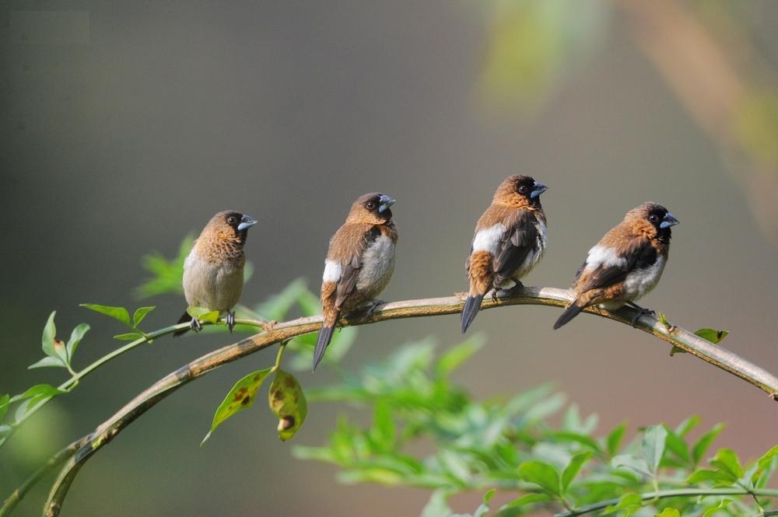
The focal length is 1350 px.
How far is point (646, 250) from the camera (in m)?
0.845
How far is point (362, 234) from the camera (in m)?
0.888
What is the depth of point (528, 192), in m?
0.936
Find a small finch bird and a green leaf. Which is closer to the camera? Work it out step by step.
Small finch bird: at (357, 263), depth ≈ 84.2 cm
Green leaf: at (238, 399), depth ≈ 69.1 cm
Comparison: 69.1 < 84.2
Closer: green leaf
